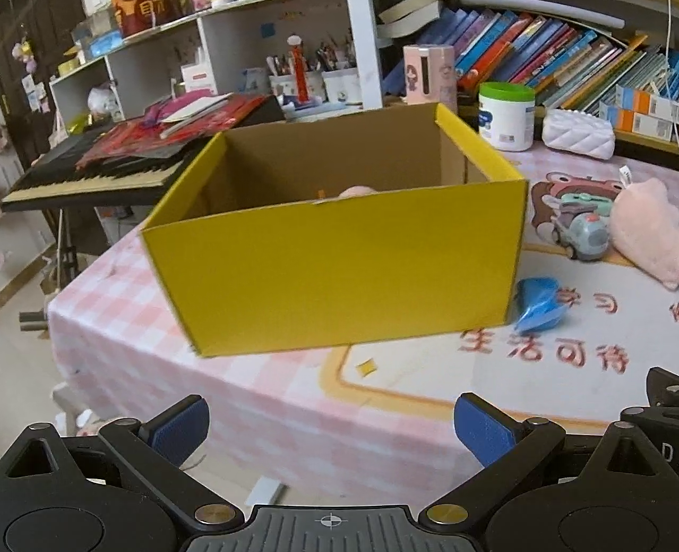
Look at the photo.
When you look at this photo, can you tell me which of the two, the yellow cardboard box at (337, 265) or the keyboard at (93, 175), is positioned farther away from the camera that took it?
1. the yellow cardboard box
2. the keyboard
2
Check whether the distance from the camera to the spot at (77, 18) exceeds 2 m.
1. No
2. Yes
1
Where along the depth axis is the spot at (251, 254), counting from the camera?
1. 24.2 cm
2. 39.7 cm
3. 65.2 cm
1
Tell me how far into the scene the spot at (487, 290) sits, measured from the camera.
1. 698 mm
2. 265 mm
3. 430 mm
2
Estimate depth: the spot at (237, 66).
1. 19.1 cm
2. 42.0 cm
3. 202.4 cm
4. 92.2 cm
4
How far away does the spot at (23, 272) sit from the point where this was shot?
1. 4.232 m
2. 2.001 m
2
